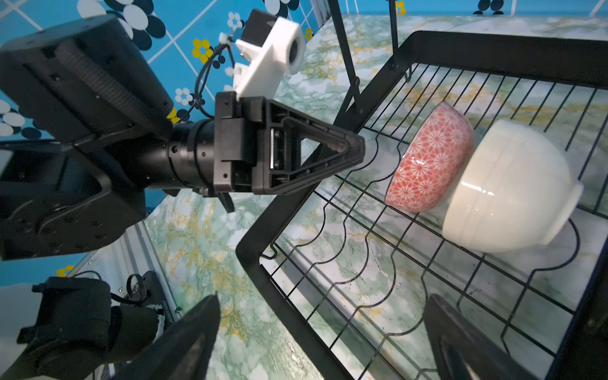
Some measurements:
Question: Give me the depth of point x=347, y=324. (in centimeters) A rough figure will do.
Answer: About 24 centimeters

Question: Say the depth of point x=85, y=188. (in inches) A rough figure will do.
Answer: About 6 inches

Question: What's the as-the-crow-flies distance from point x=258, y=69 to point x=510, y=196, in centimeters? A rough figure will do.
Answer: About 21 centimeters

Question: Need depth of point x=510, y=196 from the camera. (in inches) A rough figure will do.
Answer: About 6 inches

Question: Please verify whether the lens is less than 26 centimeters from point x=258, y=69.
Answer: Yes

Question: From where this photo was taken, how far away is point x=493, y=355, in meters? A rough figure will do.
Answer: About 0.06 meters

